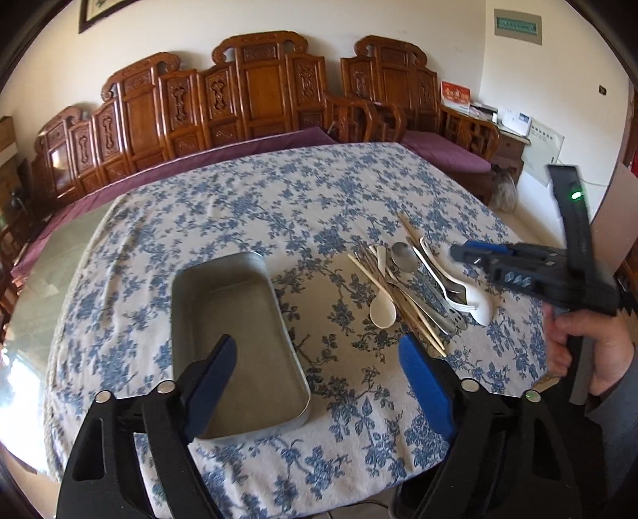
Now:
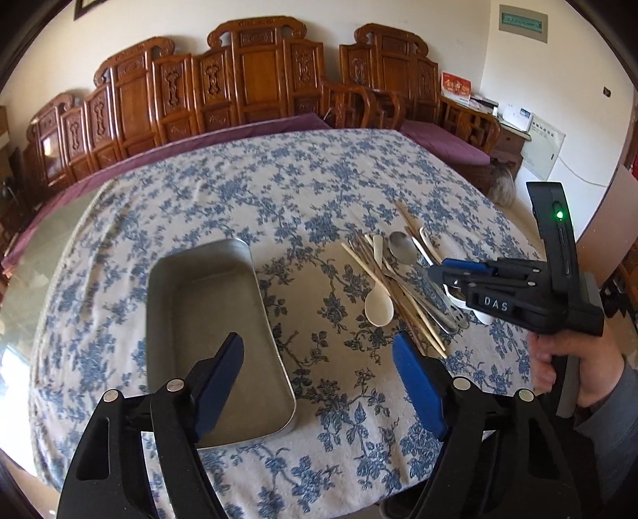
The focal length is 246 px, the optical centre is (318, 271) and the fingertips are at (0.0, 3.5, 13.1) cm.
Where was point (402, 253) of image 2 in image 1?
[403, 262]
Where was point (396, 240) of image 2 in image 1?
[398, 250]
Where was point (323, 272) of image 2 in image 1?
[331, 281]
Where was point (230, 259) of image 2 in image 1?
[246, 270]
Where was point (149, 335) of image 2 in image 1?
[174, 342]
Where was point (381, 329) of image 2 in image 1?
[385, 331]
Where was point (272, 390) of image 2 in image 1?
[287, 387]
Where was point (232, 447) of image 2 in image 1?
[250, 439]
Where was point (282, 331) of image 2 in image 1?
[296, 334]
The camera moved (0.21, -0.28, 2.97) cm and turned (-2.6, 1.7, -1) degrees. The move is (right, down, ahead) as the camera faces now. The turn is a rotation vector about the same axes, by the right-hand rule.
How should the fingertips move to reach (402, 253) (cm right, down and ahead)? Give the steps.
Match in image 1: (403, 262)
Lens distortion: small
Corrected for the turn = (403, 262) rotated by (2.6, -1.7, 1) degrees = (395, 252)
Disparity in x = 395 - 402 = -7 px, too small to triangulate
Depth ≈ 32.5 cm
Right of the camera ≈ 11.5 cm
Down from the camera ≈ -2.5 cm
Offset = (right, down, depth) - fingertips = (11.5, -2.5, 32.5) - (0.0, 3.5, 13.1) = (11.5, -6.0, 19.4) cm
Would the fingertips close on that exact spot? no
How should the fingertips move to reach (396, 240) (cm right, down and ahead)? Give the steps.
Match in image 1: (398, 250)
Lens distortion: small
Corrected for the turn = (398, 250) rotated by (2.6, -1.7, 1) degrees = (391, 240)
Disparity in x = 391 - 396 = -5 px, too small to triangulate
Depth ≈ 33.1 cm
Right of the camera ≈ 10.9 cm
Down from the camera ≈ -4.4 cm
Offset = (right, down, depth) - fingertips = (10.9, -4.4, 33.1) - (0.0, 3.5, 13.1) = (10.9, -7.9, 20.0) cm
Would the fingertips close on that exact spot? no
